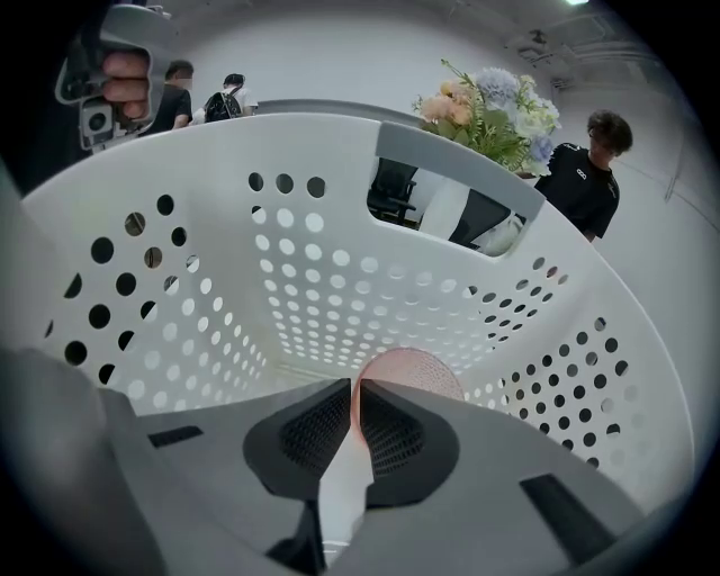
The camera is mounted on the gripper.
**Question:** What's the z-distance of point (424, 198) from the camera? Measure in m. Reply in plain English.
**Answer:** Maybe 2.17 m.

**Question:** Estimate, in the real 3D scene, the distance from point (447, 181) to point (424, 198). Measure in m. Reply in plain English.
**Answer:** Estimated: 2.36 m.

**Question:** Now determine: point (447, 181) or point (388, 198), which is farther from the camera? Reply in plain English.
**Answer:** Point (388, 198) is further.

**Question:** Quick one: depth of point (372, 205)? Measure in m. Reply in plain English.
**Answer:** Roughly 1.70 m from the viewpoint.

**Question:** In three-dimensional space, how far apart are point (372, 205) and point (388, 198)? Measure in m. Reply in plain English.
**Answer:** About 0.31 m apart.

